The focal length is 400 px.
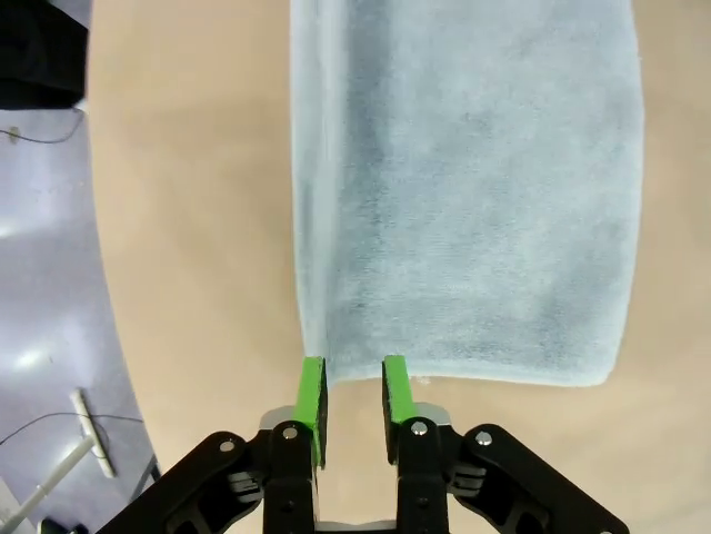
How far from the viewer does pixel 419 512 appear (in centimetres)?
7.6

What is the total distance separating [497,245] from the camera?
0.18 meters

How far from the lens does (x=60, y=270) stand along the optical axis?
126.7cm

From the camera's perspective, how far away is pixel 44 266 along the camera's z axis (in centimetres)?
127.3

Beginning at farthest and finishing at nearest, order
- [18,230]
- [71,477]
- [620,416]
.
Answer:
[71,477] → [18,230] → [620,416]

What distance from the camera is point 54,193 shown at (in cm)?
117.8

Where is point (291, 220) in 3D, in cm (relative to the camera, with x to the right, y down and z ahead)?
(-3.1, -2.6, 19.4)

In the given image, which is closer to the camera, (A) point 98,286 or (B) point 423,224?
(B) point 423,224

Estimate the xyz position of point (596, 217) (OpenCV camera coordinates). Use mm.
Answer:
(120, -28, 174)

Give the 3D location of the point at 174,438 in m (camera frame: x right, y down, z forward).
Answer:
(-0.126, 0.115, 0.247)

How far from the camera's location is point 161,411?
0.24 m

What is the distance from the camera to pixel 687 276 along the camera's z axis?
6.87 inches

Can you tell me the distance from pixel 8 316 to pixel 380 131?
6.758ft

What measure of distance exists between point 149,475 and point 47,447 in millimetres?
1031

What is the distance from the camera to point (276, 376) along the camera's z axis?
22.0 cm

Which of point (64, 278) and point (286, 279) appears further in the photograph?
point (64, 278)

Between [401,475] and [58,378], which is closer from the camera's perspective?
[401,475]

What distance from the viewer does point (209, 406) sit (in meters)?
0.23

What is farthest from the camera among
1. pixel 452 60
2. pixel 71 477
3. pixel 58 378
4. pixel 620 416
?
pixel 71 477

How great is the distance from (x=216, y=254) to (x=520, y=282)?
15.6 centimetres

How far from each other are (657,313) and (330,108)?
208 millimetres

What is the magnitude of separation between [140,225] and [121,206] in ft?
0.06

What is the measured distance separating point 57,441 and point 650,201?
240.4 centimetres
